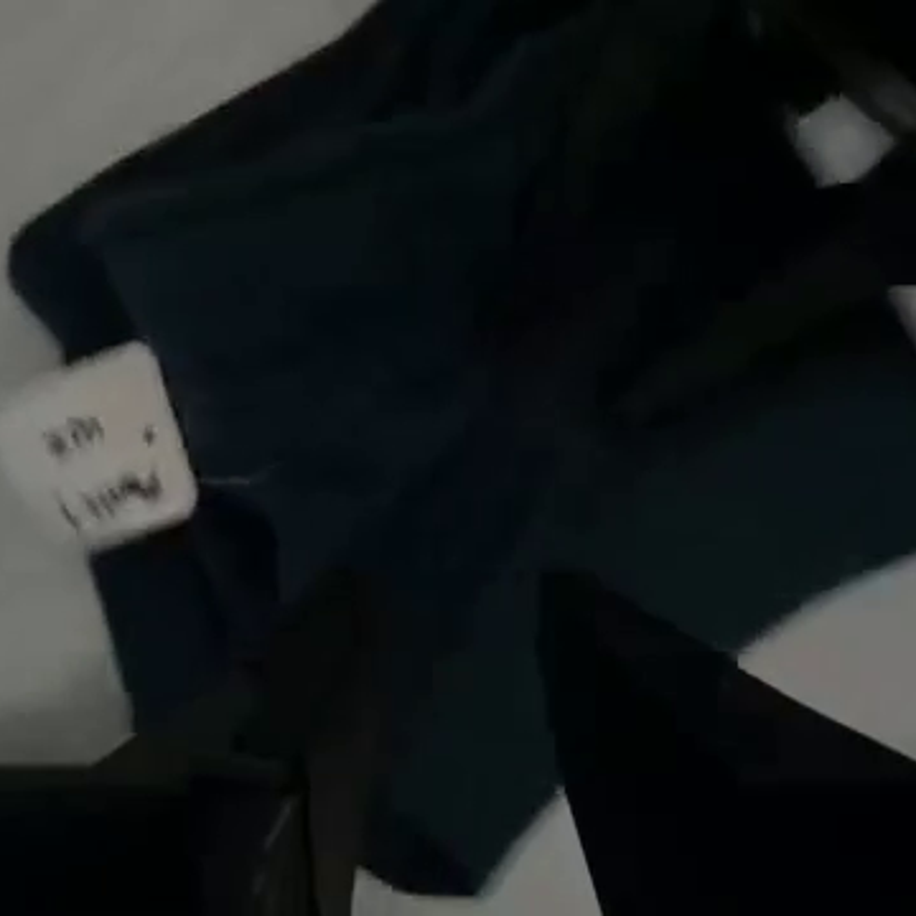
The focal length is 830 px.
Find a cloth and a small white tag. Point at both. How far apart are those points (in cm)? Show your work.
Cloth: at (400, 253), depth: about 19.8 cm
Small white tag: at (82, 433), depth: about 19.2 cm
Gap in the image plane: about 8.6 cm
Depth gap = 19.8 - 19.2 = 0.6 cm
Distance = sqrt(gap in the image plane^2 + depth gap^2) = sqrt(8.6^2 + 0.6^2) = 8.6 cm
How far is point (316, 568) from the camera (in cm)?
19.9
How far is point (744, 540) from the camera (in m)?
0.22
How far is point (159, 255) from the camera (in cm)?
19.1
